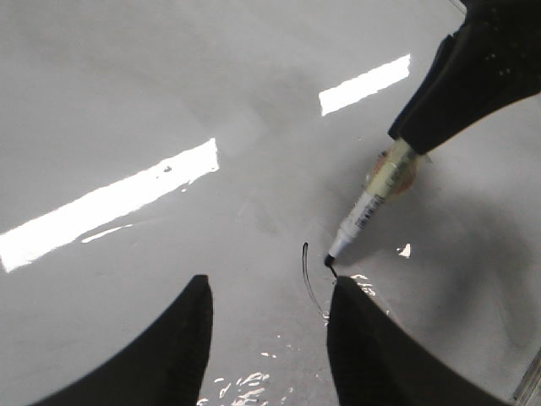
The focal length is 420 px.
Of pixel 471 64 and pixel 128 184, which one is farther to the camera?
pixel 128 184

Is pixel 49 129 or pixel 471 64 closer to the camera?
pixel 471 64

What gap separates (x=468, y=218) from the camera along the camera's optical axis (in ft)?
1.170

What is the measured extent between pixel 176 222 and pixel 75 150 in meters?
0.075

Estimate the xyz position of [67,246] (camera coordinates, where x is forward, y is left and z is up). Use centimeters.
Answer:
(22.5, 10.9, -3.2)

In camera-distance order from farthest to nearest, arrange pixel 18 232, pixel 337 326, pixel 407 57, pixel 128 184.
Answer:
1. pixel 407 57
2. pixel 128 184
3. pixel 18 232
4. pixel 337 326

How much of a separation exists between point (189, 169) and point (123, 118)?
0.184ft

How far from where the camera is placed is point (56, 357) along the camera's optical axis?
0.197 m

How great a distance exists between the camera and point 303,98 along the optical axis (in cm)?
36.2

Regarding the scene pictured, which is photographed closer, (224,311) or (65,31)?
(224,311)

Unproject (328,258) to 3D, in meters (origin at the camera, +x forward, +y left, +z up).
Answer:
(0.281, -0.039, -0.049)

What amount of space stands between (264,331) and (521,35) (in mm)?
207

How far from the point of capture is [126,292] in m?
0.223

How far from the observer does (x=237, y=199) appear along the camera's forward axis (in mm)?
281

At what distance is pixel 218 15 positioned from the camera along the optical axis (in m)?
0.381

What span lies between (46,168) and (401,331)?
226 mm

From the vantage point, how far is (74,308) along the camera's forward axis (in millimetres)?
211

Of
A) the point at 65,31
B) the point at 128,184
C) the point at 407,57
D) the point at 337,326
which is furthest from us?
the point at 407,57

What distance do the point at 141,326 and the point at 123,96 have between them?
6.24 inches

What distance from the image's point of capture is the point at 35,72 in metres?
0.275

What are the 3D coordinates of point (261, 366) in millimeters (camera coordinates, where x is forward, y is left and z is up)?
(228, 5, -98)

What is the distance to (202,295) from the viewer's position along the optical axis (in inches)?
3.84

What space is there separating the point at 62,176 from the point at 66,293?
0.070 m
